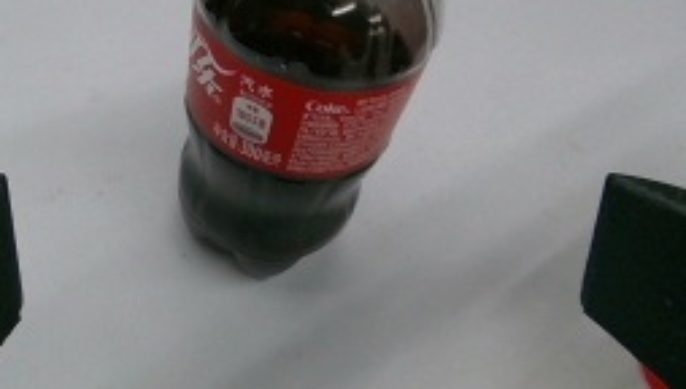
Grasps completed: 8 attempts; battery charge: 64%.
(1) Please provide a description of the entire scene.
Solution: A plastic bottle of dark liquid with a red label stands on a plain white surface, with its top out of view. Dark gripper fingers are visible at the left and right edges, and a small patch of red appears in the lower right corner.
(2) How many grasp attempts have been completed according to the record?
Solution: According to the record, 8 grasp attempts have been completed.
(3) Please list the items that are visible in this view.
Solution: A bottle, a white surface and dark gripper fingers.
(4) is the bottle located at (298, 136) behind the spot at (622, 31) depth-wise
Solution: no
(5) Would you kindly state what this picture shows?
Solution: The picture shows a partly visible cola bottle on a white surface, viewed between two dark gripper fingers.
